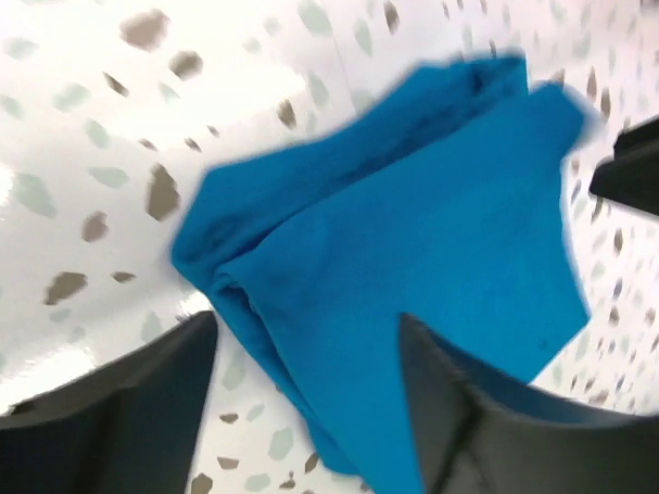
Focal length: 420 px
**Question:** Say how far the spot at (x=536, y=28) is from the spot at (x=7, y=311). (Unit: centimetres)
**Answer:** Close to 34.0 centimetres.

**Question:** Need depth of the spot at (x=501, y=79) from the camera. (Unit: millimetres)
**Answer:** Roughly 247 millimetres from the viewpoint.

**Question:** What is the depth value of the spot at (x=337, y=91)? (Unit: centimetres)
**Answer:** I'd say 22.5 centimetres.

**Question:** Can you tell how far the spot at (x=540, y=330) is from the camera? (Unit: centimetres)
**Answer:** About 28.7 centimetres from the camera.

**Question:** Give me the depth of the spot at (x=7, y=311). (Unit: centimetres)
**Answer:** Roughly 17.7 centimetres from the viewpoint.

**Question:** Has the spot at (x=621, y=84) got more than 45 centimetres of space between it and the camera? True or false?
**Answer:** false

